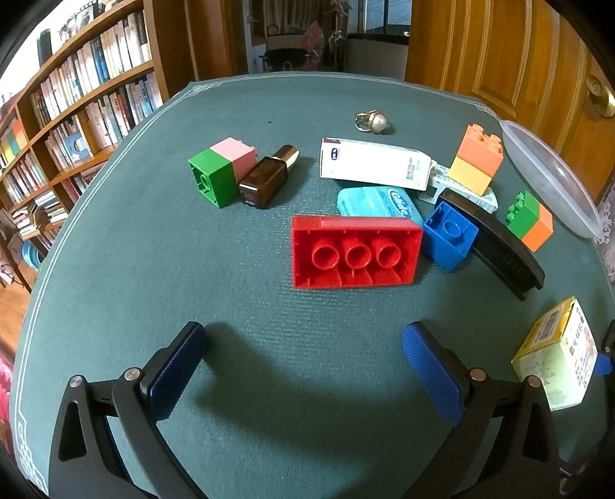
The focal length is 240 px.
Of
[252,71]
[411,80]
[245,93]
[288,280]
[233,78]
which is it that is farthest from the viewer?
[252,71]

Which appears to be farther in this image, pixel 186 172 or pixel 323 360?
pixel 186 172

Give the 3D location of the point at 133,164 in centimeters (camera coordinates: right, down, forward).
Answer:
(-20.3, -10.9, 21.1)

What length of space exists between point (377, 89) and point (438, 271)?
1.228 ft

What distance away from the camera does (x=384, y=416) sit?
3.39 inches

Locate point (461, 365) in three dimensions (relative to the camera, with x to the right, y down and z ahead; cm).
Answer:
(6.0, 4.2, 6.7)

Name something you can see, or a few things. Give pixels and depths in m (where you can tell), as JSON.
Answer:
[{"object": "brown faceted bottle", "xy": [265, 180], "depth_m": 0.147}, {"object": "pearl ring", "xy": [373, 122]}, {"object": "woven green tablecloth", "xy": [115, 238], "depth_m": 0.150}, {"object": "blue cube brick", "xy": [449, 236], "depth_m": 0.120}, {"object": "teal floss case", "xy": [379, 202], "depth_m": 0.138}, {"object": "long white carton", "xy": [374, 163], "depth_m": 0.140}]

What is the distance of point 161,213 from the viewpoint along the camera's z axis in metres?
0.161

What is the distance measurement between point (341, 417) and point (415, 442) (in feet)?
0.135

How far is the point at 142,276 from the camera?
0.426 ft

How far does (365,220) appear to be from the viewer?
111mm

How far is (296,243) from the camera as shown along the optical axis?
10.5cm

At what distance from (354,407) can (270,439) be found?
0.041m

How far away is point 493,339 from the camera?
0.101m

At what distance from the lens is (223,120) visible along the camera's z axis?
0.247 meters

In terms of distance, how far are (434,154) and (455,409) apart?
0.770 feet

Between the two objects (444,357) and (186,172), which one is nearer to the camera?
(444,357)

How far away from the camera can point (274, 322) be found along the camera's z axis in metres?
0.115
